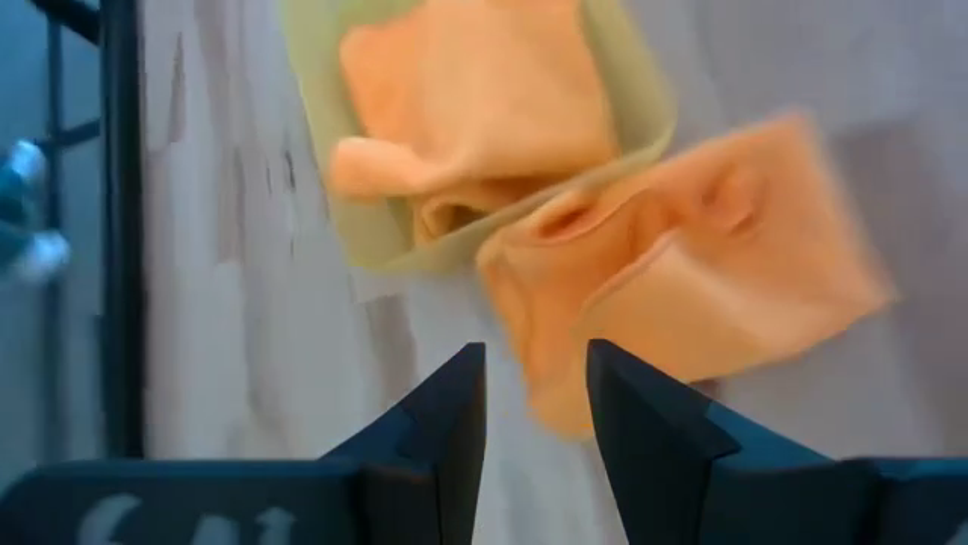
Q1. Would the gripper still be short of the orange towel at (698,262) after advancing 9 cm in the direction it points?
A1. Yes

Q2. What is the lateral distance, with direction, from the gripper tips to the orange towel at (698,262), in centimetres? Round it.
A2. Right by 9 cm

